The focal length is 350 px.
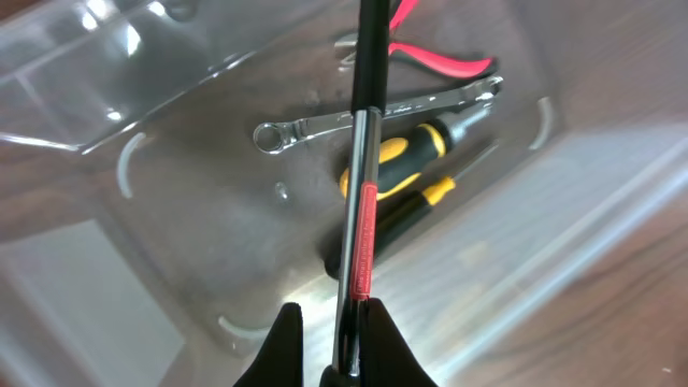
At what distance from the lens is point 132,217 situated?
0.674 ft

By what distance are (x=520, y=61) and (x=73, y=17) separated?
28.7 cm

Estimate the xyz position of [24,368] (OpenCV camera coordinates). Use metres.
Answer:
(-0.184, 0.099, 0.198)

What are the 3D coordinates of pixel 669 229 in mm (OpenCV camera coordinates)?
(266, 29, 285)

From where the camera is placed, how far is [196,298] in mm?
215

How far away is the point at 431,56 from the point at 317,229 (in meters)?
0.133

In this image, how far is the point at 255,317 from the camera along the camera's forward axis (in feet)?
0.729

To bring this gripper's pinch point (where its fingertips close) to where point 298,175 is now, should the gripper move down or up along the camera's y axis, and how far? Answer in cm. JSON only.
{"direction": "up", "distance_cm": 4.5}

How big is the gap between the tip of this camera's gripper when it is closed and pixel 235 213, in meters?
0.141

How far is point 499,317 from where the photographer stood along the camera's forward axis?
0.257 meters

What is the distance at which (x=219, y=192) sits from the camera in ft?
0.703

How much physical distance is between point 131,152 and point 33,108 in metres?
0.055

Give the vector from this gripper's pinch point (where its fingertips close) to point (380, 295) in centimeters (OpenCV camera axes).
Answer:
(2.4, 3.5, 14.2)

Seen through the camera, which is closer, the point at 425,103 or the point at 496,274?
the point at 425,103

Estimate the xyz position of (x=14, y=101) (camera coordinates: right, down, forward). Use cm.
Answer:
(-18.4, -5.1, 19.2)

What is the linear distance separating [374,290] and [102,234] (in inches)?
6.72

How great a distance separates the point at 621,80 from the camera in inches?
10.63

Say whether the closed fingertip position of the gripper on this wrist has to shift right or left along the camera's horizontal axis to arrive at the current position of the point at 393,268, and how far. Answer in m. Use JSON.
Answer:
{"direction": "right", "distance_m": 0.033}

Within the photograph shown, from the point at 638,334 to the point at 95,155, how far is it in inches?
16.43

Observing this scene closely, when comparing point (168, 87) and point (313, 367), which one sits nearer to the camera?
point (168, 87)

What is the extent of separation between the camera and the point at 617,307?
0.278 metres

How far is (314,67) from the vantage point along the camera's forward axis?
22.2 centimetres

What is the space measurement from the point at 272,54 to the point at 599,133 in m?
0.250

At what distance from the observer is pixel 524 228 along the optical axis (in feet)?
0.846

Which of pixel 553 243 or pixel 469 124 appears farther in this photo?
pixel 553 243
